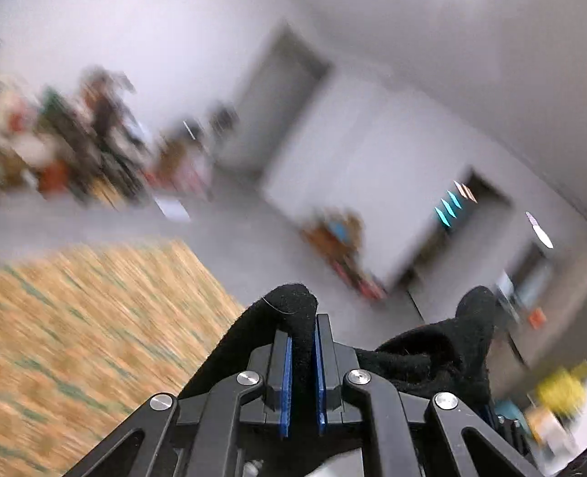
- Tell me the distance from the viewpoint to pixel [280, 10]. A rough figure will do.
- Pixel [280, 10] has a depth from the camera of 2.47 m.
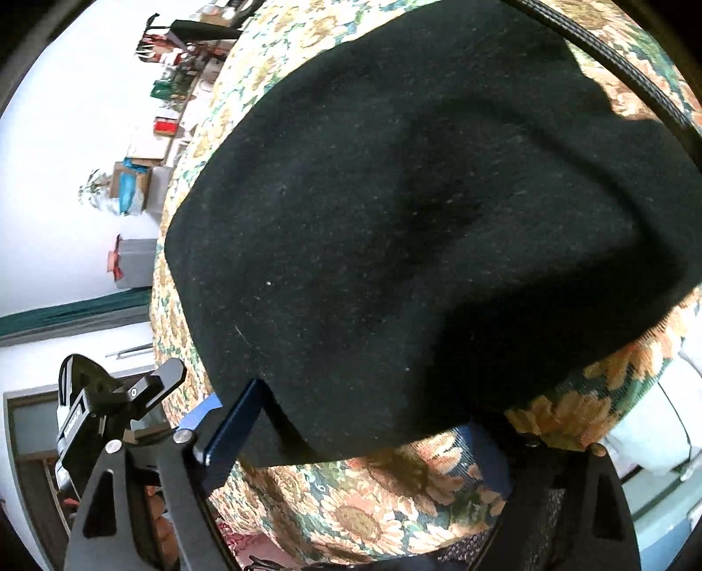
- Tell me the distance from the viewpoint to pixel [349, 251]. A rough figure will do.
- Pixel [349, 251] has a depth from the camera of 0.11 m.
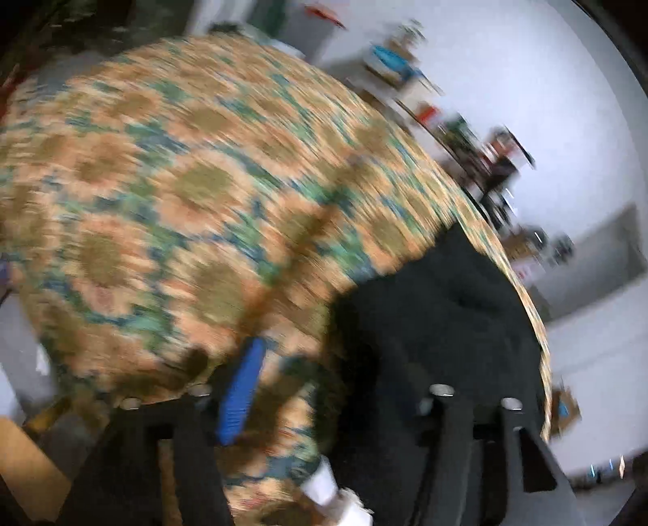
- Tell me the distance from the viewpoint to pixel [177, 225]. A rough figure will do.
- Pixel [177, 225] has a depth from the camera of 0.15 m.
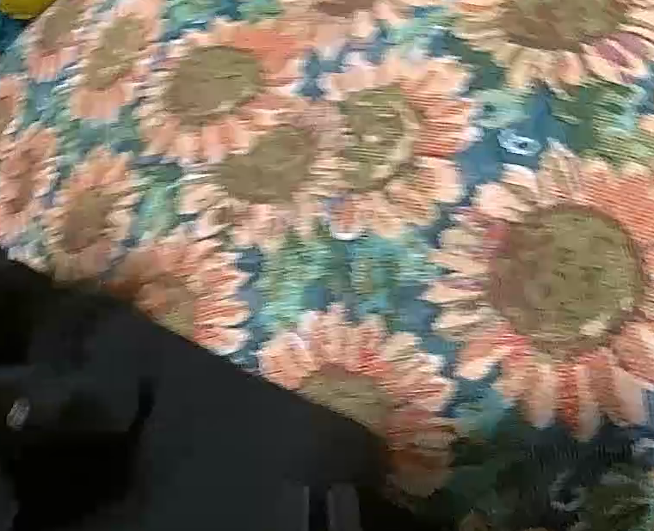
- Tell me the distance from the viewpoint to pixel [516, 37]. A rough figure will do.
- Pixel [516, 37] has a depth from the camera of 0.15 m.
